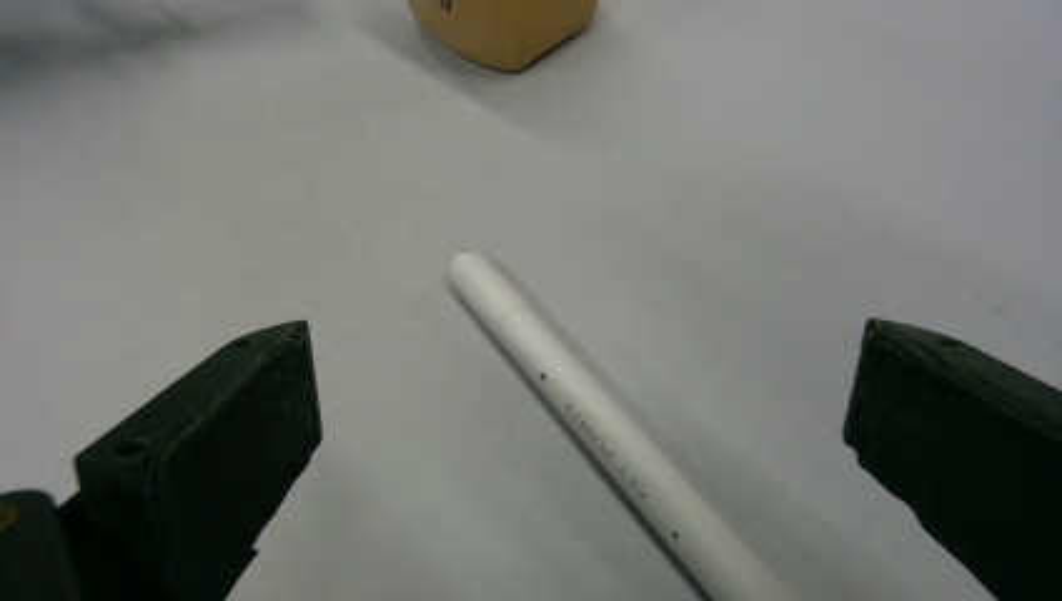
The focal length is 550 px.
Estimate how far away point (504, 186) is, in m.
0.189
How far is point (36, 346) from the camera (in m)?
0.172
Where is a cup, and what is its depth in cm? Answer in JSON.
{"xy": [507, 26], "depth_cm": 20.0}
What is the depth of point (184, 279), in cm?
18.1
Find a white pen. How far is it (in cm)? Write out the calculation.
Pixel: (589, 414)
Edges: (591, 455), (633, 418)
Size in pixels = √((633 - 591)² + (455 - 418)²) = 56 px
True size ≈ 1.3 cm
Distance = focal length × true size / size in pixels = 550 × 1.3 / 56 = 12.8 cm
